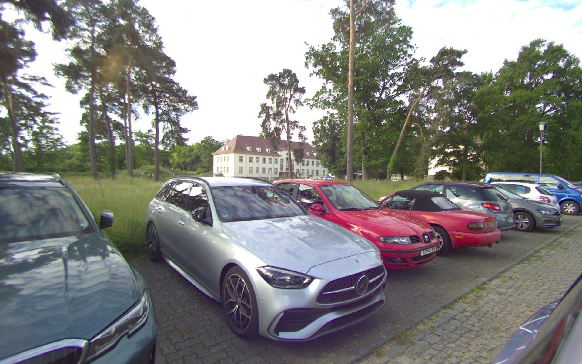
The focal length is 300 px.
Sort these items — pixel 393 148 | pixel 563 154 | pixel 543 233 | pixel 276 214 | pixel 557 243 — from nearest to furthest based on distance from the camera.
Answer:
pixel 276 214
pixel 557 243
pixel 543 233
pixel 393 148
pixel 563 154

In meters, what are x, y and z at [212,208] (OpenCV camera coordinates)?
(-0.93, 0.36, 3.76)

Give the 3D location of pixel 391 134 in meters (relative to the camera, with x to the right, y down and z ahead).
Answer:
(16.89, -6.88, 48.67)

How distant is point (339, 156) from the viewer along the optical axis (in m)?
75.8

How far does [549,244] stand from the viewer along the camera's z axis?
735cm

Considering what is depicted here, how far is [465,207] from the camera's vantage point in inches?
270

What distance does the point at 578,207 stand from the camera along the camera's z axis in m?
14.4

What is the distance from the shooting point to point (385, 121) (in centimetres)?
5259

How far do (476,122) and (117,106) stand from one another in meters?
60.9

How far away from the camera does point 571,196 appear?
1462cm

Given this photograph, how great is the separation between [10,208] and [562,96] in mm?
68405

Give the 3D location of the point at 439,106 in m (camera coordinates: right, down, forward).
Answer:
(20.94, -9.56, 41.35)

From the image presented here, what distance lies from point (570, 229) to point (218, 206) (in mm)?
11742

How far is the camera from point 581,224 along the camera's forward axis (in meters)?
10.9

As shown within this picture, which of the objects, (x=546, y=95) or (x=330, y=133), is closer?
(x=546, y=95)

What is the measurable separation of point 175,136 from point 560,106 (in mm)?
62756

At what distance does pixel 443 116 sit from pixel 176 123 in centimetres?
4011

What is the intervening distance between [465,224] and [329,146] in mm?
69455

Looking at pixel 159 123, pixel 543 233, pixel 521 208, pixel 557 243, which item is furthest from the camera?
pixel 159 123

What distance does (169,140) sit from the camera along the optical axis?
154 feet

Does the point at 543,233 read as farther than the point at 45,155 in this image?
No

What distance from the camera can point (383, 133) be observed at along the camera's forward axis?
4475 centimetres
